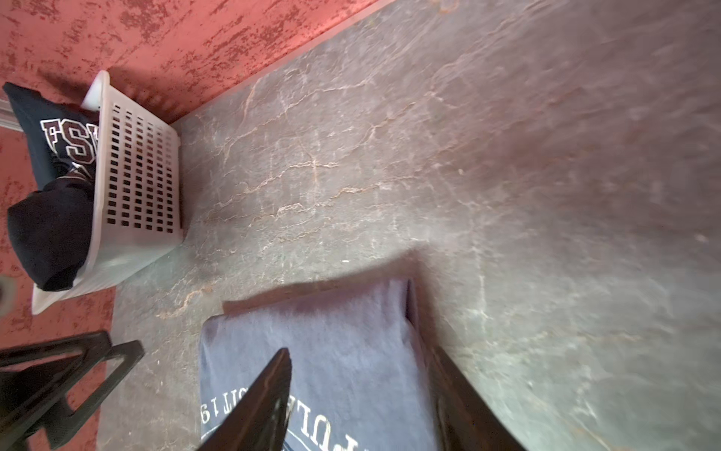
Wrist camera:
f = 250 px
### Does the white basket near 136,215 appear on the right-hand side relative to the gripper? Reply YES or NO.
NO

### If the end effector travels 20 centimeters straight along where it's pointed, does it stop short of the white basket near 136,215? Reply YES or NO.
YES

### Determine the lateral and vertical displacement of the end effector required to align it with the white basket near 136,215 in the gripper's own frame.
28.3 centimeters to the left and 5.6 centimeters down

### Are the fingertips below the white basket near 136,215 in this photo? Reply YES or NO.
YES

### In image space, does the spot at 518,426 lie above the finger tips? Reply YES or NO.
NO

